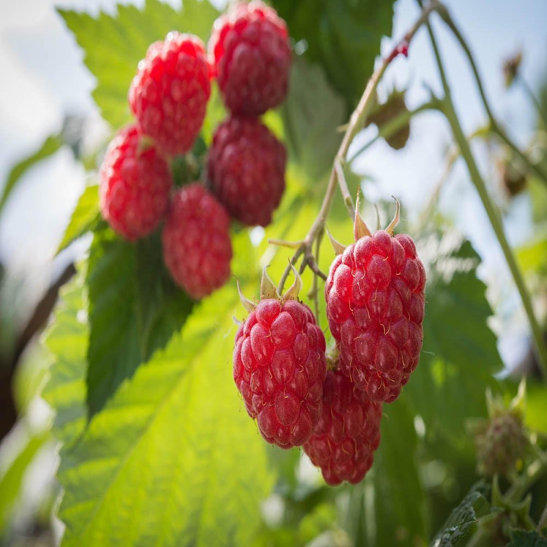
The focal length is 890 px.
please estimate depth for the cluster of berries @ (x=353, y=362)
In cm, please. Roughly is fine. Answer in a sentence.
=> The cluster of berries @ (x=353, y=362) is at a depth of 17cm.
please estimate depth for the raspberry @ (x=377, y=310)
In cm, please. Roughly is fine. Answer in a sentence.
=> The raspberry @ (x=377, y=310) is at a depth of 17cm.
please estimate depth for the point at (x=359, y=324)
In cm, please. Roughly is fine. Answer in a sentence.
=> The point at (x=359, y=324) is at a depth of 17cm.
